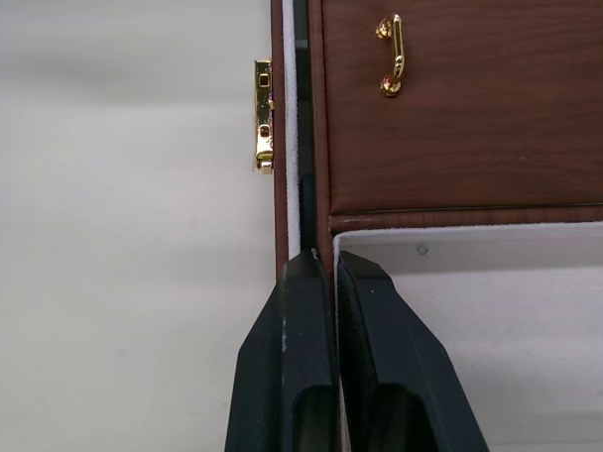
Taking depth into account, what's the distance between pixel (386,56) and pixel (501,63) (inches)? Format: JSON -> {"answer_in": 1.2}
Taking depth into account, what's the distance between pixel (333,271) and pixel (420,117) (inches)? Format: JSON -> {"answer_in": 1.8}
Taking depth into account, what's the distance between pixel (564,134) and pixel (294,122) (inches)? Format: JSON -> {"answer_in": 2.7}
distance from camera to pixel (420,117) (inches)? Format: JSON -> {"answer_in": 3.9}
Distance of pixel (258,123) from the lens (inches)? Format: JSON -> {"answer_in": 4.4}
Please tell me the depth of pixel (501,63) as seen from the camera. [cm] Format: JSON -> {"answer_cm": 10.1}
